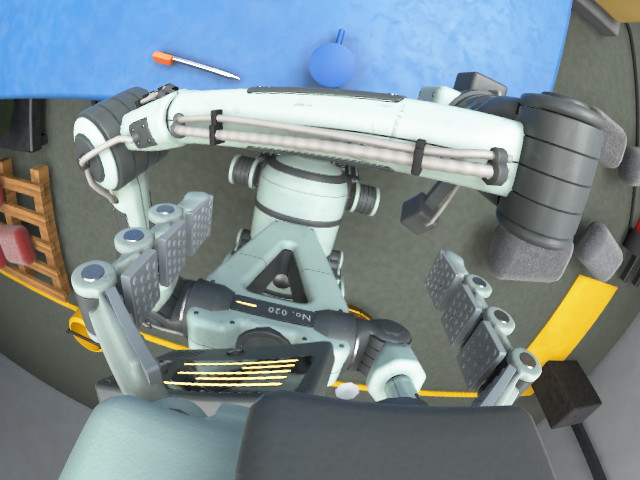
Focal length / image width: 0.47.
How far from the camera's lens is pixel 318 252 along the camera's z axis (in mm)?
709

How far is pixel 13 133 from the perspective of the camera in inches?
44.05

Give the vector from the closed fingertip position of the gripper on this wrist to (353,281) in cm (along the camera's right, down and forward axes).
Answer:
(18.9, 23.7, 157.2)

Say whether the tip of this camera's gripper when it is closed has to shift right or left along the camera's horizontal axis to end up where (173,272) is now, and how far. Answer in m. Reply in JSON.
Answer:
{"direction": "left", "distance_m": 0.061}

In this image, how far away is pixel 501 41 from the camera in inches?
16.57

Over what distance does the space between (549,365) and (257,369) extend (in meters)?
2.968

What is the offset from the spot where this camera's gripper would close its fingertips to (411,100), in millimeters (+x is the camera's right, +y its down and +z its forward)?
(39, -65, -24)

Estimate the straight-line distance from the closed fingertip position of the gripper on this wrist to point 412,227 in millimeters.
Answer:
114

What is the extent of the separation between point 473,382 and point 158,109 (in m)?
0.238

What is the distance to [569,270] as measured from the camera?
1647 millimetres

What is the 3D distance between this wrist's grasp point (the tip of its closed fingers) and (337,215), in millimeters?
697

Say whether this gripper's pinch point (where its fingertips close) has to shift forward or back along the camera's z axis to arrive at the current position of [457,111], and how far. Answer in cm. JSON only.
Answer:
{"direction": "back", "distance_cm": 3.2}

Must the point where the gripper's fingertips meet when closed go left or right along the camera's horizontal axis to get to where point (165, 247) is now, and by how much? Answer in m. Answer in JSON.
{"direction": "left", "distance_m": 0.058}

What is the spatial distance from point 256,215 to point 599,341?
3.448 metres

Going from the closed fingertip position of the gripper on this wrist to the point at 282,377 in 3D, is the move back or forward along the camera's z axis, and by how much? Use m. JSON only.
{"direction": "forward", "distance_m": 0.111}

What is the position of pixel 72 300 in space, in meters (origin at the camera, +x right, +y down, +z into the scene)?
(-2.130, 0.521, 1.967)

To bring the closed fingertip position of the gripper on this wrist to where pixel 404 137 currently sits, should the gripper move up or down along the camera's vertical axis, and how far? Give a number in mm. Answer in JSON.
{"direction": "up", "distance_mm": 46}

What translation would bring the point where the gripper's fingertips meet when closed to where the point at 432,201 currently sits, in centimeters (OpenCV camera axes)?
(8.5, -3.1, 7.5)

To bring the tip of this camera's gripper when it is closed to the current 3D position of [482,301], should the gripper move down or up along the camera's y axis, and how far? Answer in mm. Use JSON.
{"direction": "down", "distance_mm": 25}

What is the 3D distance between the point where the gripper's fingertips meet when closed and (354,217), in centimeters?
140.0
